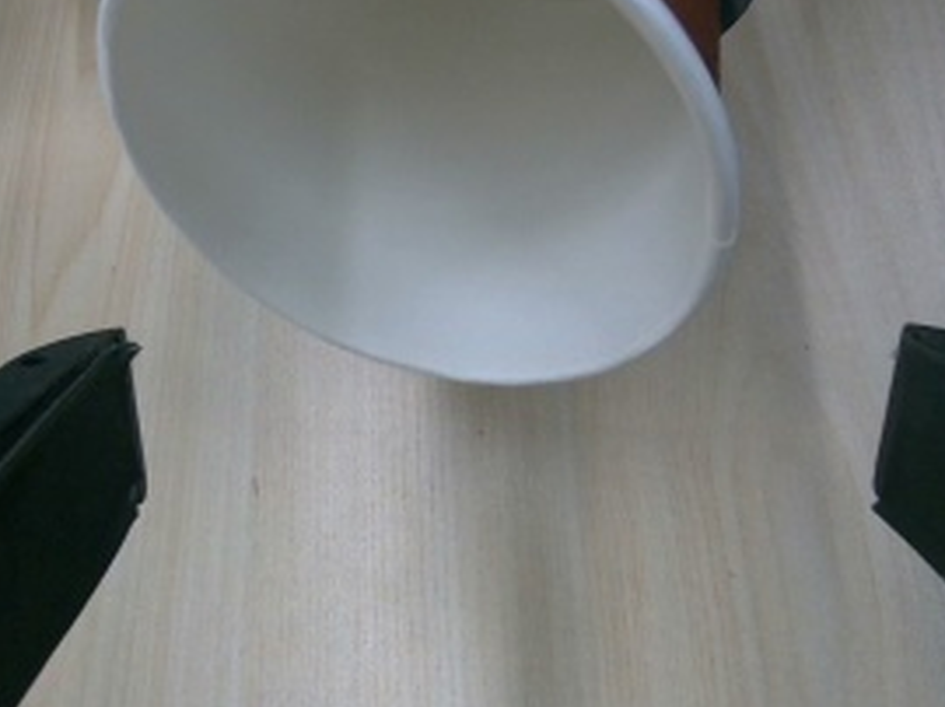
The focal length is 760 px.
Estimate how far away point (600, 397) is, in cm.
18.4
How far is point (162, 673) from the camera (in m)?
0.181
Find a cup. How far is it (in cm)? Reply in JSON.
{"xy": [407, 47], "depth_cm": 12.8}
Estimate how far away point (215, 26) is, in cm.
10.4
